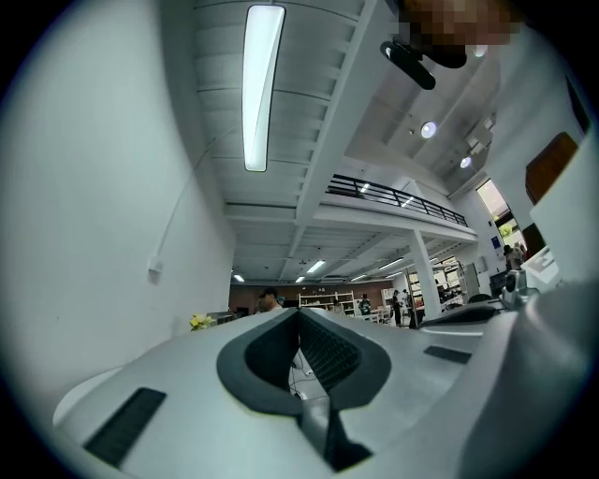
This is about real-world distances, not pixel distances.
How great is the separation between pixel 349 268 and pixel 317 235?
246.9 centimetres

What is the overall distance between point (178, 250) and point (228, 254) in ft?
5.072

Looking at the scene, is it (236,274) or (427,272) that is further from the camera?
(236,274)

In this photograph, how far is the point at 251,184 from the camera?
1.727 metres

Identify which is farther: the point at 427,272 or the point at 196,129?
the point at 427,272

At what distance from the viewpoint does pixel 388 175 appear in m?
3.822

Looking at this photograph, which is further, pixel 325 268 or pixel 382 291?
pixel 382 291

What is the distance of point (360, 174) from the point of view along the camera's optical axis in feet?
12.486

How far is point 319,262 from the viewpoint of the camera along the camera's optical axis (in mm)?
3816

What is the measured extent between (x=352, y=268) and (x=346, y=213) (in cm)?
317.8

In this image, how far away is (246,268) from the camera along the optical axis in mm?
4717

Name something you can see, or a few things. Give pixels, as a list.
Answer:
- long ceiling light (262, 84)

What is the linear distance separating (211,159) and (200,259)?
108.9cm

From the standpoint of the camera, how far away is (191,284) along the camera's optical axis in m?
1.100

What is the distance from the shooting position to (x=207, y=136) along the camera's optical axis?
105.7 cm

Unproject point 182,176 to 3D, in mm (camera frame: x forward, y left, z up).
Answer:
(863, 890, 480)

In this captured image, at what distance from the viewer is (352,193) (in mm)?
2902

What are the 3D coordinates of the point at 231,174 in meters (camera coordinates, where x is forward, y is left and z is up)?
(1.543, 0.810, 0.778)
